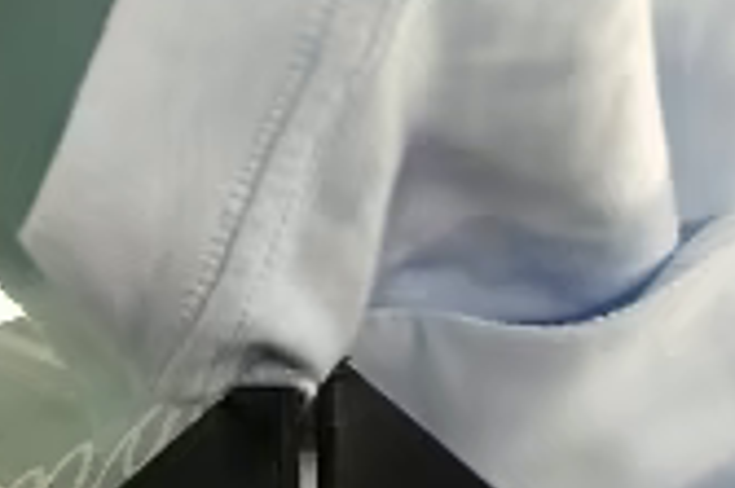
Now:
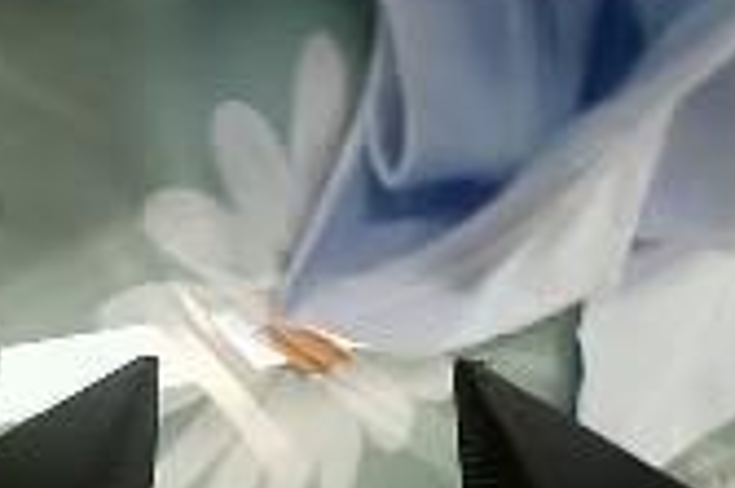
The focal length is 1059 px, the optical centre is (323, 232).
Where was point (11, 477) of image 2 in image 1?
on the gripper
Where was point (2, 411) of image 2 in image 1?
out of view
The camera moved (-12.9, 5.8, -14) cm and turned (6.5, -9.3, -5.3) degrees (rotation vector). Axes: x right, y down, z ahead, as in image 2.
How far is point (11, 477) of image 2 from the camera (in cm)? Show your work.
Same point in image 1: it moves with the camera, so can't triangulate
Estimated depth: about 8.4 cm
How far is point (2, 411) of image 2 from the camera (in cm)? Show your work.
Same point in image 1: out of view, so can't triangulate
Estimated depth: about 18.8 cm
